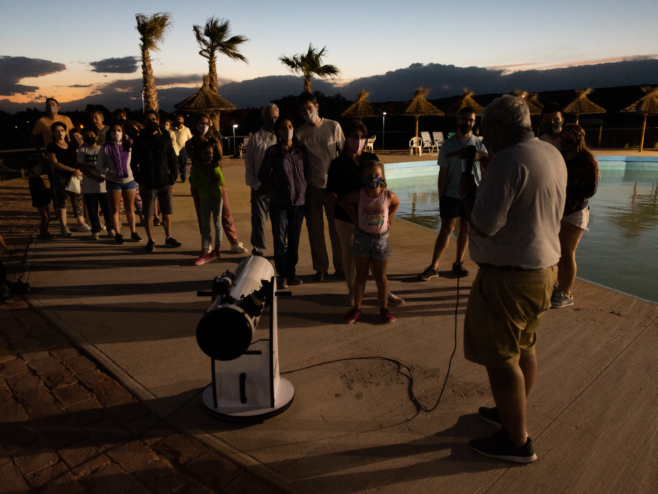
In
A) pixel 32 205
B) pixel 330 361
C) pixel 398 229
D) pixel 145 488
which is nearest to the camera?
pixel 145 488

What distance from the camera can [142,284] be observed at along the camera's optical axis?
527cm

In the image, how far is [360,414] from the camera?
2845mm

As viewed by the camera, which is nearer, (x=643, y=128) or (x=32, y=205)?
(x=32, y=205)

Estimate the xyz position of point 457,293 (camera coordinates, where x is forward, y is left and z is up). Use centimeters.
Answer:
(404, -112, -41)

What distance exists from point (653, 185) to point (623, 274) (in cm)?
1171

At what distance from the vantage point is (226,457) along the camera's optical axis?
2480 millimetres

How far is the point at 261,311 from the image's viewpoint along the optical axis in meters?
2.58

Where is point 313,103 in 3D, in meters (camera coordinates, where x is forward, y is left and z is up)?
(4.92, 0.16, 1.54)

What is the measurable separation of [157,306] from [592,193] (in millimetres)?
4196

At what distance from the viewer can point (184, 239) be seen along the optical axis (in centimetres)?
738

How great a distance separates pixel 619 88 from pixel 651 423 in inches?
2074

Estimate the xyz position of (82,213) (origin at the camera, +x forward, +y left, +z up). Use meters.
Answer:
(8.65, 4.64, 0.64)

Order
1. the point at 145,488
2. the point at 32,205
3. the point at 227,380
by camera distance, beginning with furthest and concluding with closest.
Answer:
the point at 32,205, the point at 227,380, the point at 145,488

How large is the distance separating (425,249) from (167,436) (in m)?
4.80

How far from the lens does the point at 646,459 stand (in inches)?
94.7

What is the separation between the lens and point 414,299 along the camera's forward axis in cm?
474

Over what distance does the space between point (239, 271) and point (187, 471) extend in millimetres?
1106

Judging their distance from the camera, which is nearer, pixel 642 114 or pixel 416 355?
pixel 416 355

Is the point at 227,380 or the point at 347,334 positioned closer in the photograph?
the point at 227,380

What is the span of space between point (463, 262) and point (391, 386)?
3156 millimetres

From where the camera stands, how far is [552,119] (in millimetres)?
4567

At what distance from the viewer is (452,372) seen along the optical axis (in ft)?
10.9
